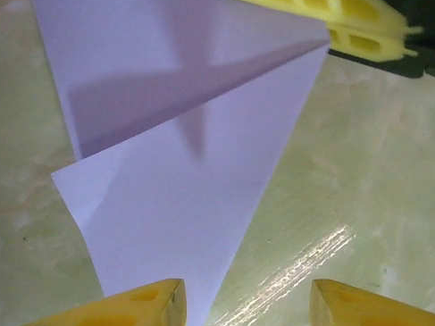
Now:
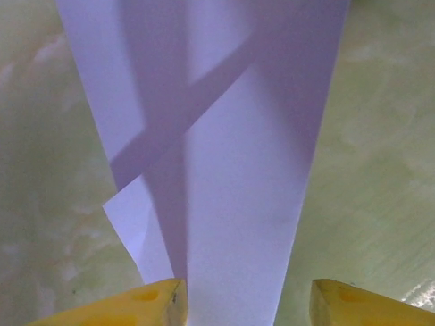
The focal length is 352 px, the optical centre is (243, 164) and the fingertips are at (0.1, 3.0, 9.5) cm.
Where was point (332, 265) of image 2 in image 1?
[255, 226]
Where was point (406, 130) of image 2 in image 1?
[314, 136]
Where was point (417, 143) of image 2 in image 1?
[319, 145]
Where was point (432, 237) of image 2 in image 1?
[322, 210]
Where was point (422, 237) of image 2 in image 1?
[315, 209]
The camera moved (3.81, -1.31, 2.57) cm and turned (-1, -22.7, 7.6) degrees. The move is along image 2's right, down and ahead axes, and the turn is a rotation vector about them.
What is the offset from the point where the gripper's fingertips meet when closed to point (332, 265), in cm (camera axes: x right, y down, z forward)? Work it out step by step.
Same point in image 1: (255, 226)
Lens distortion: small
Corrected for the turn = (255, 226) rotated by (1, 22.7, -7.6) degrees = (413, 213)
Parallax in x = 413 - 332 = 81 px
Pixels from centre = 413 - 243 = 170 px
Depth = (focal length · move right - pixels from centre · move ahead) / parallax = (352 · 3.81 - 170 · 2.57) / 81 = (1341.12 - 436.9) / 81 = 904.22 / 81 = 11.2 cm
Right of the camera = (x - centre x) · depth / focal length = (332 - 243) · 11.2 / 352 = 2.8 cm
Down from the camera = (y - centre y) · depth / focal length = (265 - 164) · 11.2 / 352 = 3.2 cm
Offset = (right, down, depth) - fingertips = (2.8, 3.2, 11.2) - (0.1, 3.0, 9.5) = (2.7, 0.2, 1.7) cm
If I closed now, would that point be between the fingertips? maybe
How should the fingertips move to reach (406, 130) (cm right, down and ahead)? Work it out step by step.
Same point in image 1: (314, 136)
Lens distortion: small
Corrected for the turn = (314, 136) rotated by (1, 22.7, -7.6) degrees = (475, 103)
Parallax in x = 475 - 406 = 69 px
Pixels from centre = 475 - 243 = 232 px
Depth = (focal length · move right - pixels from centre · move ahead) / parallax = (352 · 3.81 - 232 · 2.57) / 69 = (1341.12 - 596.24) / 69 = 744.88 / 69 = 10.8 cm
Right of the camera = (x - centre x) · depth / focal length = (406 - 243) · 10.8 / 352 = 5.0 cm
Down from the camera = (y - centre y) · depth / focal length = (130 - 164) · 10.8 / 352 = -1.0 cm
Offset = (right, down, depth) - fingertips = (5.0, -1.0, 10.8) - (0.1, 3.0, 9.5) = (4.9, -4.0, 1.3) cm
If I closed now, would that point be between the fingertips? no
